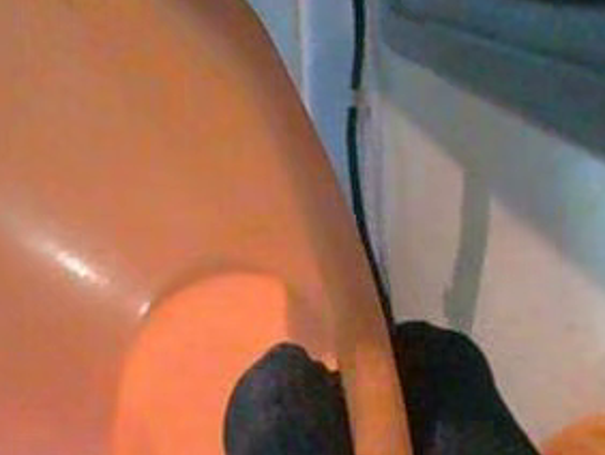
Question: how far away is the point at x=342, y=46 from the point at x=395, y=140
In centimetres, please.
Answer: I'd say 9 centimeters.

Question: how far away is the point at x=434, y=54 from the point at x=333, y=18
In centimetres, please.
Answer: I'd say 15 centimeters.

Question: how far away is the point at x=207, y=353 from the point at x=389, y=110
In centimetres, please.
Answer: I'd say 31 centimeters.

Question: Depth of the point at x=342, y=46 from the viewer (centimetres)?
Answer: Close to 52 centimeters.

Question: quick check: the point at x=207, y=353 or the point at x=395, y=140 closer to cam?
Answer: The point at x=207, y=353.

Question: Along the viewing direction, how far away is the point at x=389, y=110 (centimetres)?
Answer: About 47 centimeters from the camera.

